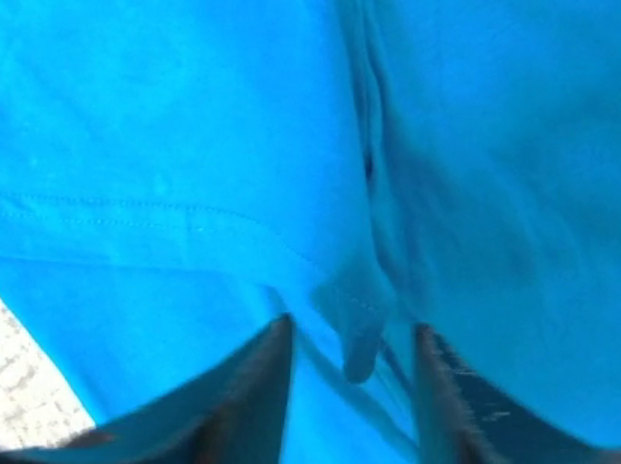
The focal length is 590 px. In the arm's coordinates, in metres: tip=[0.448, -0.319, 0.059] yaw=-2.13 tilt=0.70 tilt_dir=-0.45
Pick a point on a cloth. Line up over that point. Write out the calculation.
Cloth: at (202, 119)
Going straight down, the gripper lands at: (362, 313)
Gap right in the image ≈ -0.047 m
Gap up in the image ≈ 0.054 m
Image right, in the arm's axes = (cos(yaw), sin(yaw)) = (cos(-2.13), sin(-2.13)) = (-0.531, -0.848)
Image up, in the arm's axes = (-sin(yaw), cos(yaw)) = (0.848, -0.531)
Move = gap right × image right + gap up × image up = -0.047 × (-0.531, -0.848) + 0.054 × (0.848, -0.531) = (0.071, 0.011) m
Target = tip + move = (0.448, -0.319) + (0.071, 0.011) = (0.519, -0.308) m
Distance to move = √(0.071² + 0.011²) = 0.072 m
Lined up before the move (within 0.02 m)? 0.072 ≥ 0.02, so no
